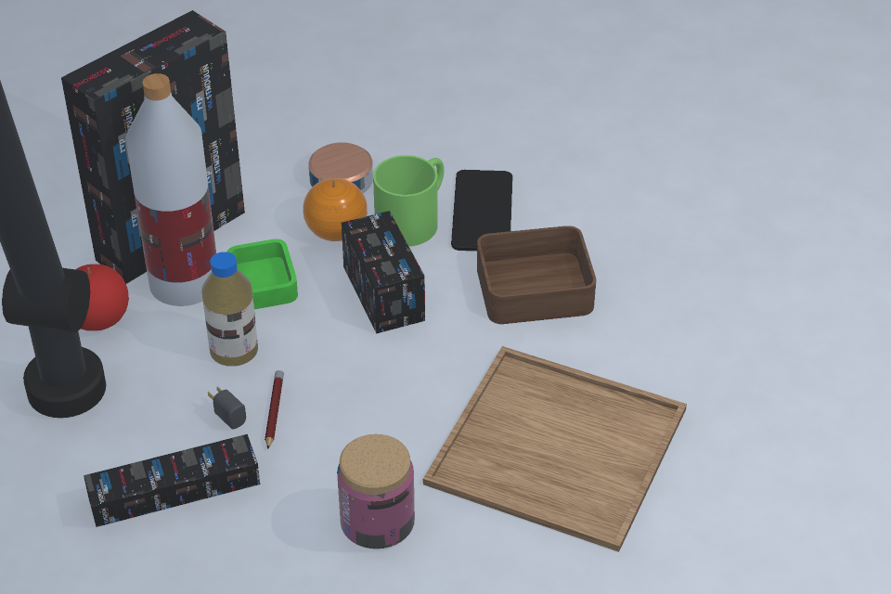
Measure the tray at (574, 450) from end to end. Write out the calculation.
True size ≈ 23.3 cm
Edges: (462, 412), (653, 478)
Size in pixels = √((653 - 462)² + (478 - 412)²) = 202 px
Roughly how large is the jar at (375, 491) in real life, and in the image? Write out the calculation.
True size ≈ 12.3 cm
Edges: (374, 434), (377, 547)
Size in pixels = √((377 - 374)² + (547 - 434)²) = 113 px
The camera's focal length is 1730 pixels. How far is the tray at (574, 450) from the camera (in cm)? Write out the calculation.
Depth = focal length · true size / size in pixels = 1730 · 23.3 / 202 = 199.5 cm
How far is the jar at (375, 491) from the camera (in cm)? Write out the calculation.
Depth = focal length · true size / size in pixels = 1730 · 12.3 / 113 = 188.3 cm
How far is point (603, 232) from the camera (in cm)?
224.7
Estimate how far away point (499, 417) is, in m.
2.008
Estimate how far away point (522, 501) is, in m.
1.917
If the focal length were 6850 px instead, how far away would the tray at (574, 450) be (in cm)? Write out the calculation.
Depth = focal length · true size / size in pixels = 6850 · 23.3 / 202 = 790.1 cm
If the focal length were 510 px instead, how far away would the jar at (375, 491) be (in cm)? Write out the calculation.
Depth = focal length · true size / size in pixels = 510 · 12.3 / 113 = 55.5 cm
